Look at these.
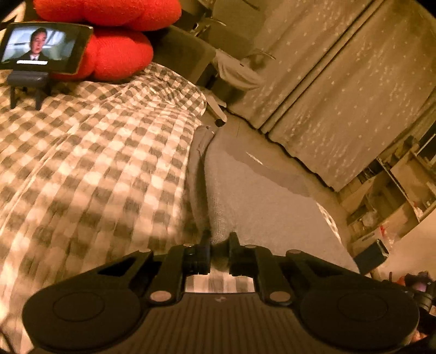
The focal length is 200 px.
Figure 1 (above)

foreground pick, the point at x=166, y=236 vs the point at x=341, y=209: The point at x=166, y=236.
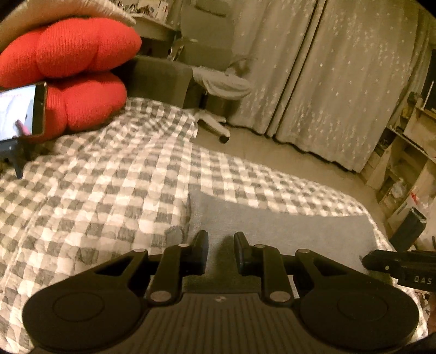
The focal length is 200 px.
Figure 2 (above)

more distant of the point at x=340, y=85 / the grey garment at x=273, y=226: The point at x=340, y=85.
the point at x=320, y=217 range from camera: 0.236 metres.
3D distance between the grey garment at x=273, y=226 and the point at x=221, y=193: 0.110 metres.
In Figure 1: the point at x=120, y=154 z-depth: 0.225 metres.
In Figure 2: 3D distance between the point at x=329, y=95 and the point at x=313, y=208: 1.744 metres.
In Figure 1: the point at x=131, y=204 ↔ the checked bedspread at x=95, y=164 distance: 0.064 metres.
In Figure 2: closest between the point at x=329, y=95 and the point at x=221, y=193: The point at x=221, y=193.
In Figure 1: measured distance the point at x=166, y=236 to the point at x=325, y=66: 1.946 metres.
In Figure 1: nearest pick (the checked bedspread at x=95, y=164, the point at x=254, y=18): The checked bedspread at x=95, y=164.
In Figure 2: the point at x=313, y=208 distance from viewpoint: 0.331 metres.
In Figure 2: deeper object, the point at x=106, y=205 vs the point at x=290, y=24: The point at x=290, y=24.
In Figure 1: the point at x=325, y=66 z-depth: 1.401 metres.
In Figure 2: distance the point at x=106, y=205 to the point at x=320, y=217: 0.258 metres.
